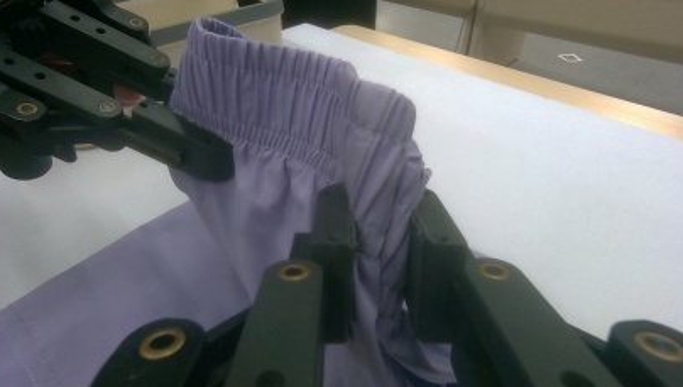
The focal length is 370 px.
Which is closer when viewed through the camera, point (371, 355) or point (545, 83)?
point (371, 355)

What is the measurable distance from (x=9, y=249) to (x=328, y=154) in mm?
273

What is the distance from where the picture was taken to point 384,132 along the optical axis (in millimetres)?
88

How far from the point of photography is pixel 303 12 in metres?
1.28

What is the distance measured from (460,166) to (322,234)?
0.25 metres

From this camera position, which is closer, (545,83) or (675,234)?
(675,234)

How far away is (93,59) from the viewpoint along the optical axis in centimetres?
18.1

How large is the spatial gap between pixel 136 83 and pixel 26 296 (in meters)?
0.14

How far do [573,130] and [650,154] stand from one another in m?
0.06

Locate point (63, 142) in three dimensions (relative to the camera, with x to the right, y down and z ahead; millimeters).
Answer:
(-122, -22, 160)

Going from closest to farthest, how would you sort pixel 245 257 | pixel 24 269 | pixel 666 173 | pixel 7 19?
1. pixel 245 257
2. pixel 7 19
3. pixel 24 269
4. pixel 666 173

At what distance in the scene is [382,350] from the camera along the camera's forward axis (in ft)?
0.30

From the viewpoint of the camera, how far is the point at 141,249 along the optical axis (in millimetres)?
249

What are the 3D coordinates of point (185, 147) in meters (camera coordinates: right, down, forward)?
(-0.060, -0.017, 0.140)

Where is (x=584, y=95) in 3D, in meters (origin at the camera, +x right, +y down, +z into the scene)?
(0.287, -0.116, 0.430)

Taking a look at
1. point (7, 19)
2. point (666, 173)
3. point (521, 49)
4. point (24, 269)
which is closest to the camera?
point (7, 19)

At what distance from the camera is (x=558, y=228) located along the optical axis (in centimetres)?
25.1

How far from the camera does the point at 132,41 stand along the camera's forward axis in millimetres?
180

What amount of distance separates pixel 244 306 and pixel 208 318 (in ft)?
0.07

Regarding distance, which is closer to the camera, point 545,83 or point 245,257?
point 245,257

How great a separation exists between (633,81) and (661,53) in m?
0.72

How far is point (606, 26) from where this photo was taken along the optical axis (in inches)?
51.63

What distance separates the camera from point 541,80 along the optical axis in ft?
1.52
